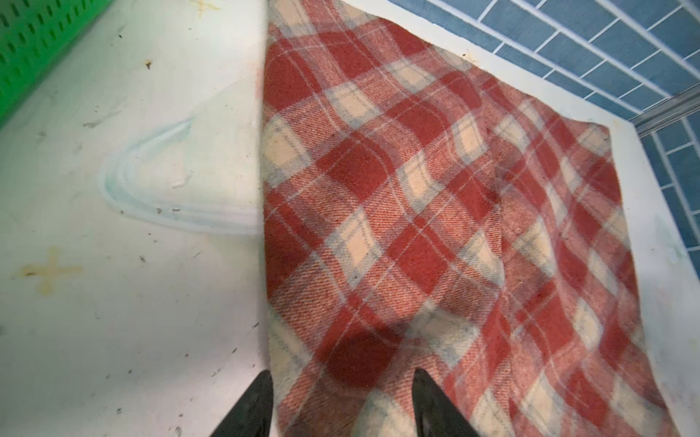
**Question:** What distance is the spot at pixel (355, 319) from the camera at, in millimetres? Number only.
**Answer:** 166

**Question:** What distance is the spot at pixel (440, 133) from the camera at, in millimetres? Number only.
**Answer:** 239

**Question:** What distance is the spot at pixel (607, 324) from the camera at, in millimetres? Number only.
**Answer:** 276

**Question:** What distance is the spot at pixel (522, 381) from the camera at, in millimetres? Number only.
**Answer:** 211

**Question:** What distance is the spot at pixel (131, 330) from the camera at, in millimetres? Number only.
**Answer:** 132

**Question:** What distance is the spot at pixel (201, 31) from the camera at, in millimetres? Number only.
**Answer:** 198

